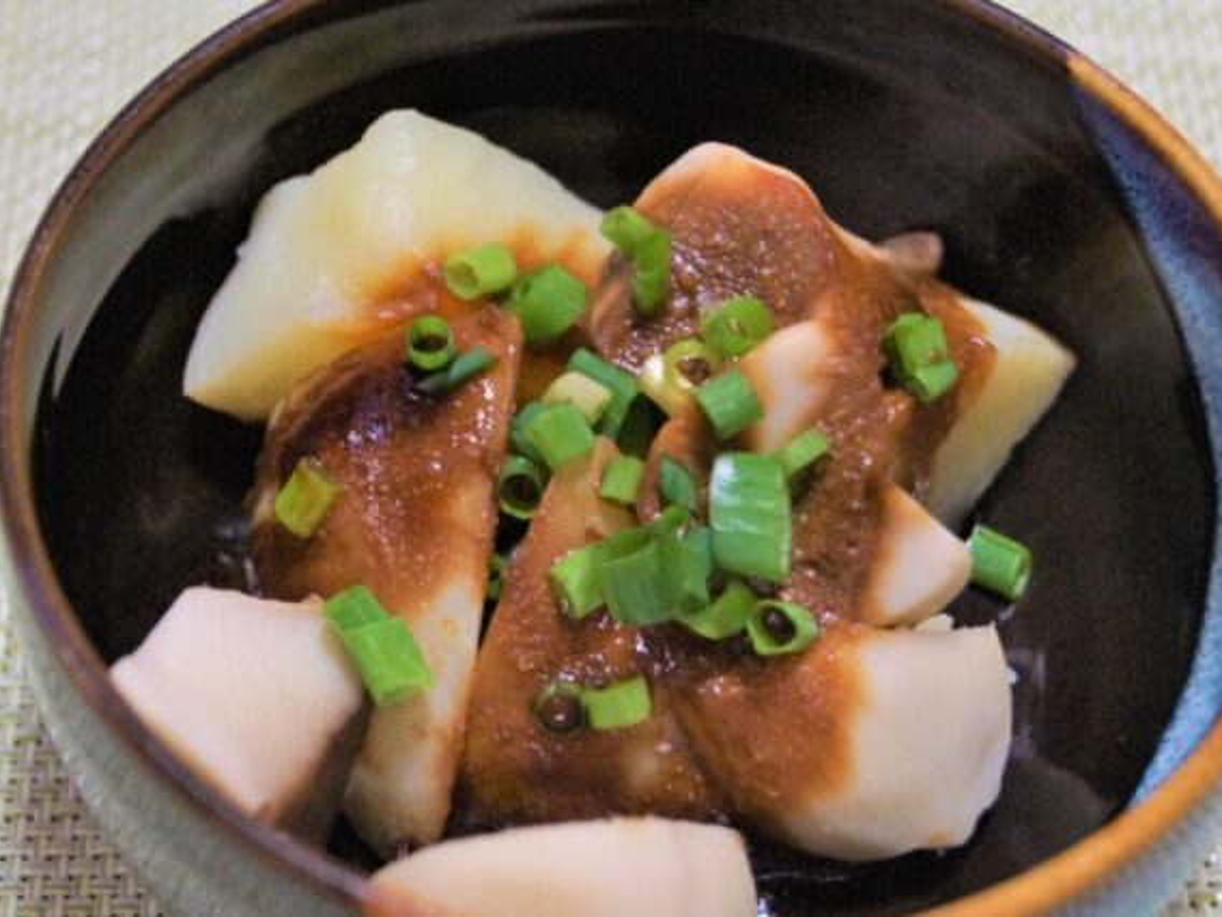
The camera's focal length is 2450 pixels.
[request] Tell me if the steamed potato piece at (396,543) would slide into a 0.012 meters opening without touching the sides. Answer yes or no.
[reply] no
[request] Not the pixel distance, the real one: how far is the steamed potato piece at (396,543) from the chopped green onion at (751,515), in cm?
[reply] approx. 3.6 centimeters
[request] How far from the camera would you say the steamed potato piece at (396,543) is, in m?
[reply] approx. 0.250 meters
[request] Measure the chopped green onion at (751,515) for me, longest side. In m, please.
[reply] approx. 0.013 meters
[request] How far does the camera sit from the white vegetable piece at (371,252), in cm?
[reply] approx. 26.7 centimeters
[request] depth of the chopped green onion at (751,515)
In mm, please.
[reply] approx. 246 millimeters
